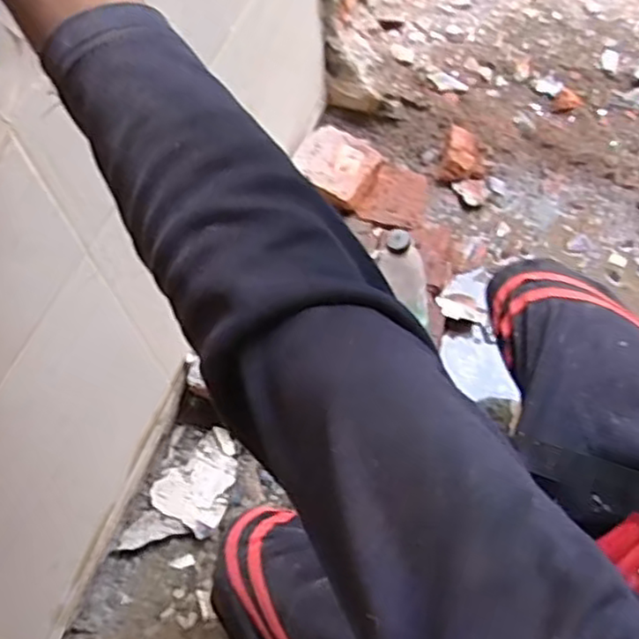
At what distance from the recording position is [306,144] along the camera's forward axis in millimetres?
1026

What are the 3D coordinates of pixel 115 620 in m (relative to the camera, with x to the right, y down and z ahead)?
(-0.240, 0.354, 0.798)

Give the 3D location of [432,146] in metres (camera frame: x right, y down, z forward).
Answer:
(0.192, -0.295, 1.130)

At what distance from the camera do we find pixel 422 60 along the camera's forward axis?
116.9cm

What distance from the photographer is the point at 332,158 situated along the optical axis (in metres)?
1.012

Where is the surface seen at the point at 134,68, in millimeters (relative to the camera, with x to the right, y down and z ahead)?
(-78, -107, 285)

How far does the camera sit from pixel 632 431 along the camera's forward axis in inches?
23.28

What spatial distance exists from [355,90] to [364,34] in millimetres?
101

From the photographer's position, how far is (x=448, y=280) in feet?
3.260

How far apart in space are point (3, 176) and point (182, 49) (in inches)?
10.37

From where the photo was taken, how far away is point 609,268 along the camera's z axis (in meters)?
0.990

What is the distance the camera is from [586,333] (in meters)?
0.656

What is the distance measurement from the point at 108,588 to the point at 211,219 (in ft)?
2.239

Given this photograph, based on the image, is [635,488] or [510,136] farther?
[510,136]

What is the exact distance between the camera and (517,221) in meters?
1.049

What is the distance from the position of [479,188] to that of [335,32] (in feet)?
1.116

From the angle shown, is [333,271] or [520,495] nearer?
[520,495]

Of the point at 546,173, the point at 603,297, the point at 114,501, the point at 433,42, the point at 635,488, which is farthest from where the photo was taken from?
the point at 433,42

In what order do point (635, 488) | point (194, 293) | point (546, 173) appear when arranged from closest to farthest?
point (194, 293), point (635, 488), point (546, 173)

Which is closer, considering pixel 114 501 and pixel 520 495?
pixel 520 495

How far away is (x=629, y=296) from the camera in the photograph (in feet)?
3.152

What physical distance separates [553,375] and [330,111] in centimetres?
69.3
